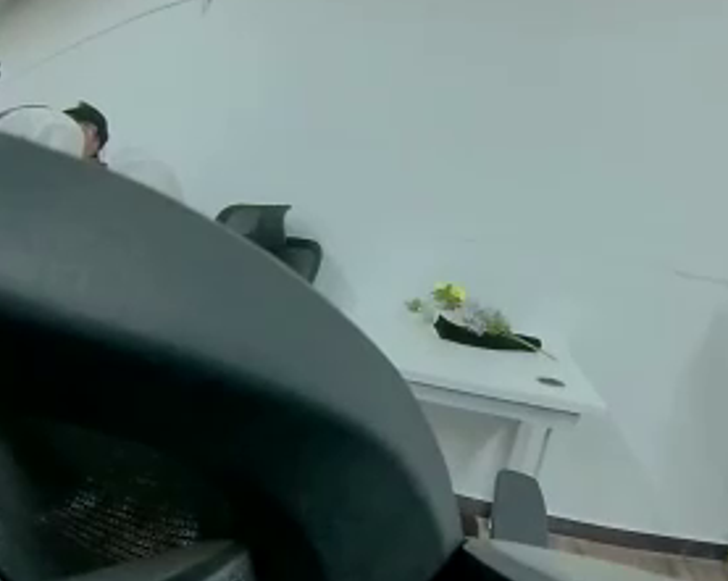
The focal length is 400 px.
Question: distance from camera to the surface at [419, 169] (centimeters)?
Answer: roughly 145.2 centimeters

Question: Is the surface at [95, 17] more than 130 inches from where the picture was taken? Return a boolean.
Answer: false

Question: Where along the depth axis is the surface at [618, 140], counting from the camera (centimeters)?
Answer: roughly 123.2 centimeters

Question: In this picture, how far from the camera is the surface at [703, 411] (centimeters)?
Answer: roughly 118.6 centimeters

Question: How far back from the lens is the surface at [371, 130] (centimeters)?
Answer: roughly 149.7 centimeters

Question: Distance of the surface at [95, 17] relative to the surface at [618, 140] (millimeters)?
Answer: roughly 2814 millimeters

